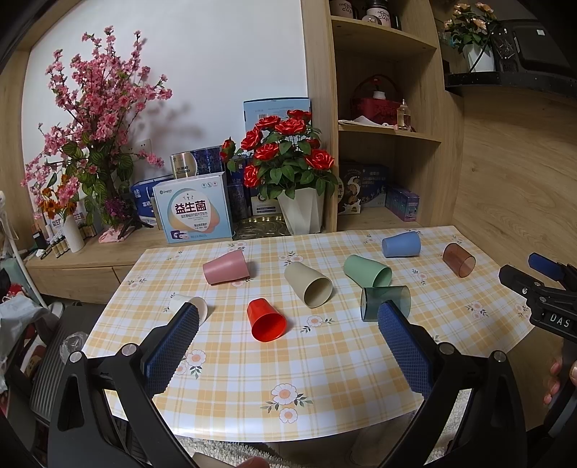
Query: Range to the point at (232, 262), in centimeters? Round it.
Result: 51
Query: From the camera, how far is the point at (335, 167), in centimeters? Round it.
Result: 63
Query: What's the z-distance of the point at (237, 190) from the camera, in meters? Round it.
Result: 0.87
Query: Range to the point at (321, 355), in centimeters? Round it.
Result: 34
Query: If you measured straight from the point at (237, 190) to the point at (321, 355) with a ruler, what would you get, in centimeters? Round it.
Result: 71
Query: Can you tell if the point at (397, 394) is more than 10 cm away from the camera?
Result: yes
